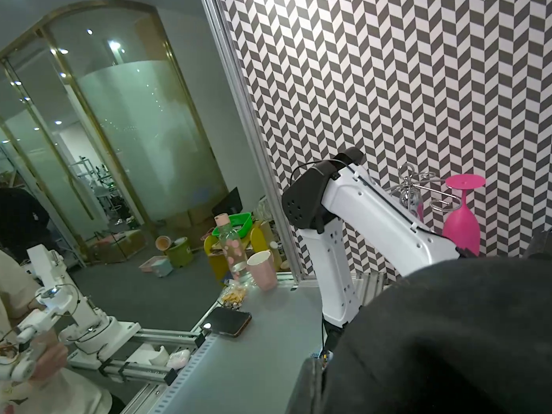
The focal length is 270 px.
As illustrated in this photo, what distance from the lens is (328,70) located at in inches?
23.96

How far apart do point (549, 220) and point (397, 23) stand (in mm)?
528

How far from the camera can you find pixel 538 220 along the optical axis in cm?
55.1

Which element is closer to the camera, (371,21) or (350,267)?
(371,21)

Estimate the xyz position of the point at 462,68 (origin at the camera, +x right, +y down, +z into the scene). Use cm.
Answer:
(37.7, -26.0, 50.5)

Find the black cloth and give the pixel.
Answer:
(506, 359)

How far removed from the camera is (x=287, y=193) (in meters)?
0.403

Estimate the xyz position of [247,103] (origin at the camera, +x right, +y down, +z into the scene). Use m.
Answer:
(-0.071, -0.252, 0.713)

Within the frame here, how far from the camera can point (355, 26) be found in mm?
554

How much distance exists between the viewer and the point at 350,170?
0.353 meters

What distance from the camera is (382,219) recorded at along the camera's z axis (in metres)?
0.311

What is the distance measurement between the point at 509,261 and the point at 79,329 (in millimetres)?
945

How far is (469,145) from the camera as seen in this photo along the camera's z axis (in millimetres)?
551

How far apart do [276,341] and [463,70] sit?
2.315 ft

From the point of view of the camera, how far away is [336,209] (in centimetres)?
35.2

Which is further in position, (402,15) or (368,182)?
(402,15)

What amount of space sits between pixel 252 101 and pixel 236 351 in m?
0.606

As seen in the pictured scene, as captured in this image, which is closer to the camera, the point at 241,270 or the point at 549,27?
the point at 549,27
